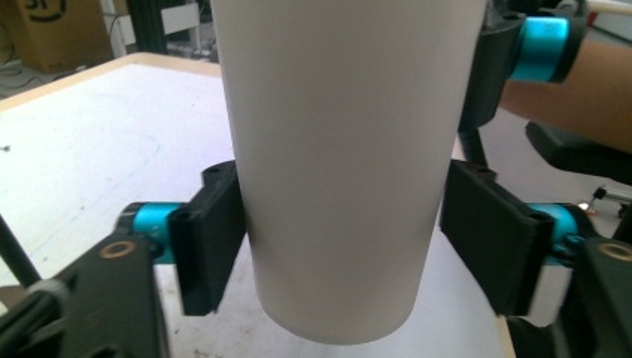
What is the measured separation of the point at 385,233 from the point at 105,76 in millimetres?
525

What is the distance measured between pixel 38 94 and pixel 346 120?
0.497 metres

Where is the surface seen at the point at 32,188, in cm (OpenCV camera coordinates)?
(-23.2, 0.8, 26.2)

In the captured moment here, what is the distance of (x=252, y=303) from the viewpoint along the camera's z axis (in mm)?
197

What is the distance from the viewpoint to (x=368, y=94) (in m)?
0.062

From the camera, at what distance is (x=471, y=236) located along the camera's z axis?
89mm

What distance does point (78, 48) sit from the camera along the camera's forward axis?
2096 millimetres

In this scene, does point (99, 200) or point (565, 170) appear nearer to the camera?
point (99, 200)

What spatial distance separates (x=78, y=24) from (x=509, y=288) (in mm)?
2713

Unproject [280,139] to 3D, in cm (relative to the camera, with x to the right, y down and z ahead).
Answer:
(-0.8, -0.8, 7.0)

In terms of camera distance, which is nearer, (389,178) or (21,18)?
(389,178)

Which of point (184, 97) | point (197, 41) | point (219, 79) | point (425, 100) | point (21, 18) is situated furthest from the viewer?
point (197, 41)

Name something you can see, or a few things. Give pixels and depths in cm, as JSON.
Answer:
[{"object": "cup", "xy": [336, 148], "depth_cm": 6.8}]

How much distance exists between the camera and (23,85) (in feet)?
6.054

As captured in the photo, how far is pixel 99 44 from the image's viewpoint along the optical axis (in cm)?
218.8

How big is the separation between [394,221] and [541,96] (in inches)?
9.13

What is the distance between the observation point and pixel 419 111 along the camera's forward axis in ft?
0.218

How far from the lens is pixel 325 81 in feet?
0.202
